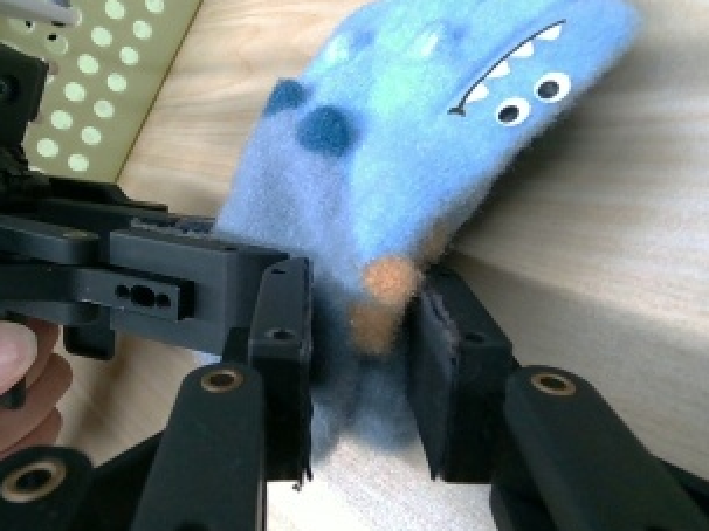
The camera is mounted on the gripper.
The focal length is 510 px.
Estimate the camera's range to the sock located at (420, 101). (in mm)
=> 93 millimetres.
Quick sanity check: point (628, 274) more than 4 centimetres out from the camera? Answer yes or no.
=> Yes.
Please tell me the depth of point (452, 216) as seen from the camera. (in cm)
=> 8.9 centimetres.
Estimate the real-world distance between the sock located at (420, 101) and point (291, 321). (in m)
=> 0.048 metres.
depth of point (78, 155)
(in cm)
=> 23.8 centimetres.
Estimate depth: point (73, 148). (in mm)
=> 236 millimetres.
